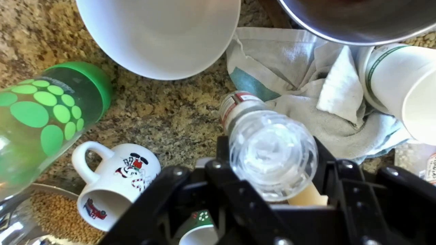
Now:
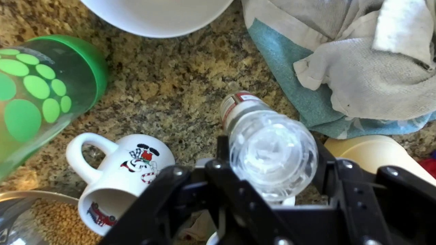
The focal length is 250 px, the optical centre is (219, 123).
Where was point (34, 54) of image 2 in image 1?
[59, 85]
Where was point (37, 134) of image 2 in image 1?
[59, 149]
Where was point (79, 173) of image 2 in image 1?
[81, 175]
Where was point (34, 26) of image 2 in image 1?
[55, 49]
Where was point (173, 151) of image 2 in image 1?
[160, 160]
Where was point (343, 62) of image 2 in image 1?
[297, 112]
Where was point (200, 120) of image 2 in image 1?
[185, 138]
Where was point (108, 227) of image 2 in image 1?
[99, 220]
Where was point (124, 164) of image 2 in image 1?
[119, 170]
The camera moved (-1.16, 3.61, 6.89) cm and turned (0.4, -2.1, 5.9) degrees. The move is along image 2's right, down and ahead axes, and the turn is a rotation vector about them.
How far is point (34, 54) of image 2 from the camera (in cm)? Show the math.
In image 1: (59, 85)
Lens distortion: small
With the camera's turn undone = (59, 85) rotated by (-0.4, 2.1, -5.9) degrees = (69, 103)
Shift in y = 103 - 54 = 49 px
Pixels from centre = 103 - 123 = -20 px
Depth = (focal length * move down - pixels from centre * move ahead) / shift = (250 * 3.61 - (-20) * 6.89) / 49 = (902.5 - (-137.8)) / 49 = 1040.3 / 49 = 21.2 cm
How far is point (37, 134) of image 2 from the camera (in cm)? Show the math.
In image 1: (59, 149)
Lens distortion: small
With the camera's turn undone = (59, 149) rotated by (-0.4, 2.1, -5.9) degrees = (75, 166)
Shift in x = 75 - 37 = 38 px
Pixels from centre = 75 - 219 = -144 px
Depth = (focal length * move right - pixels from centre * move ahead) / shift = (250 * (-1.16) - (-144) * 6.89) / 38 = (-290 - (-992.16)) / 38 = 702.16 / 38 = 18.5 cm
